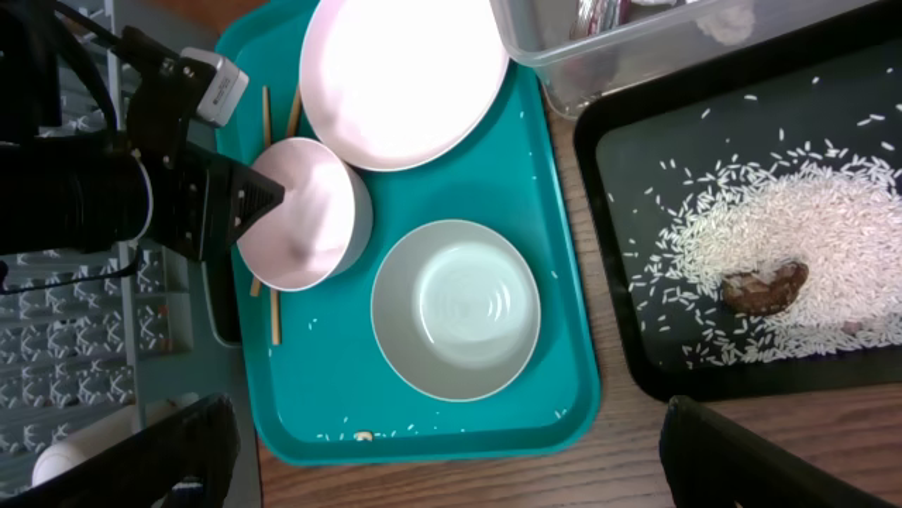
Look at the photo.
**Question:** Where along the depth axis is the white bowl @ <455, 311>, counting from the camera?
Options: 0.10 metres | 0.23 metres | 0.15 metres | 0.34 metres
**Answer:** 0.34 metres

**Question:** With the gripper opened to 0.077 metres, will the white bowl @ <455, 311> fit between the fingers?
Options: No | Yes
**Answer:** No

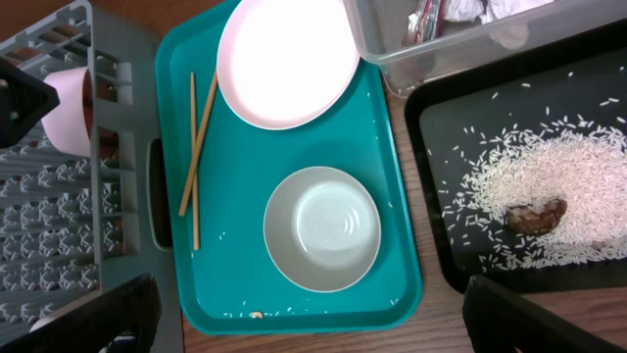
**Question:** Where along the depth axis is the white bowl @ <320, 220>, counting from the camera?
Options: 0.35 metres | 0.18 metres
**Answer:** 0.35 metres

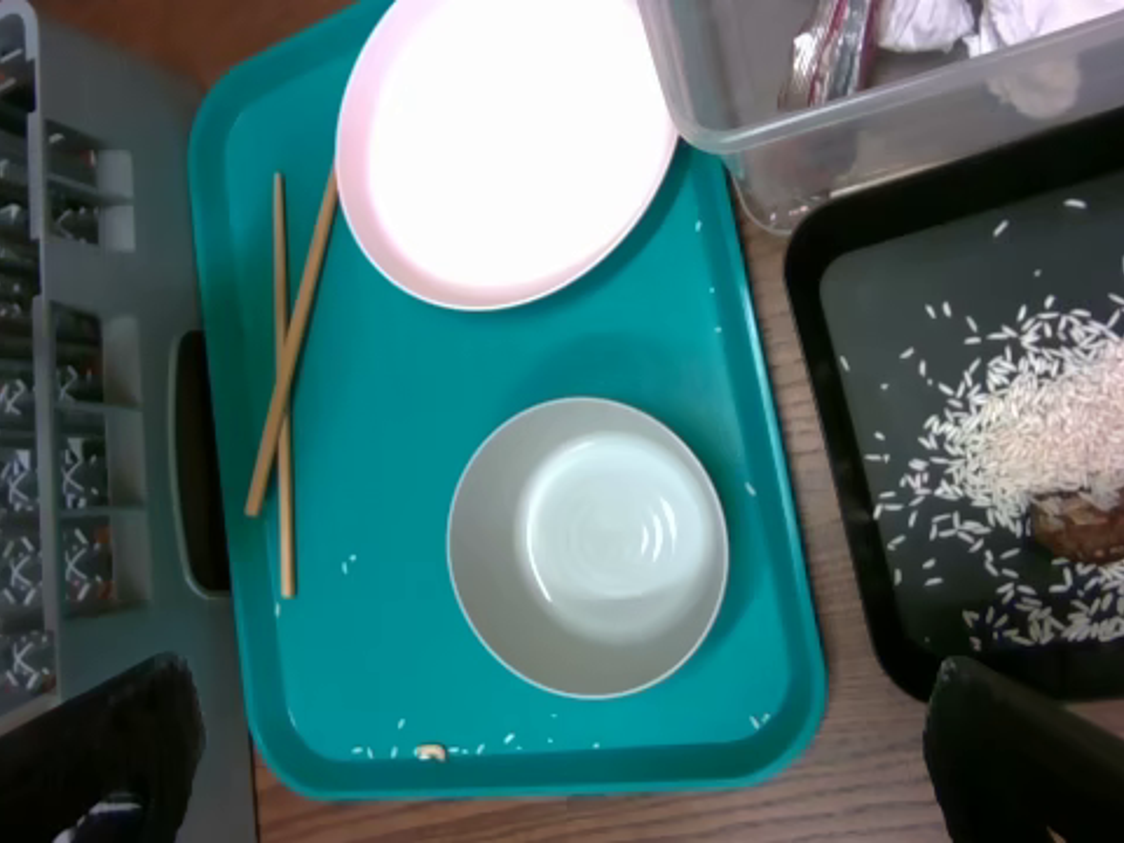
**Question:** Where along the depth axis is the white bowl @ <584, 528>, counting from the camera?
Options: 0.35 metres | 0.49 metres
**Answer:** 0.35 metres

